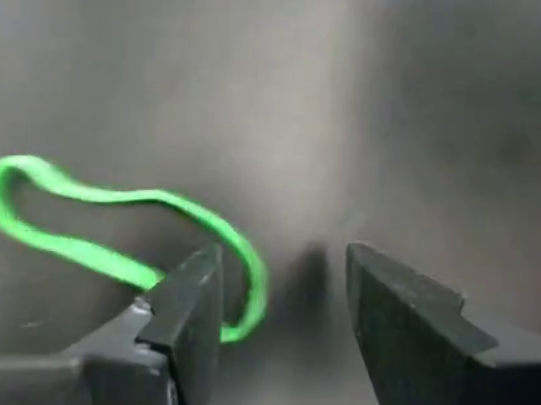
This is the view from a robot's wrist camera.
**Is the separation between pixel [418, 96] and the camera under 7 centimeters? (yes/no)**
no

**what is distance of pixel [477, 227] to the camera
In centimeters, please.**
roughly 13.3 centimeters

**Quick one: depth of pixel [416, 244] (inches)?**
roughly 5.1 inches

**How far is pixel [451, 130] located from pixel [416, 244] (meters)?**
roughly 0.036 meters

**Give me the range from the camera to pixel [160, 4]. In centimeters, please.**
roughly 12.1 centimeters

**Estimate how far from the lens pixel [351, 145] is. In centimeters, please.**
roughly 12.8 centimeters

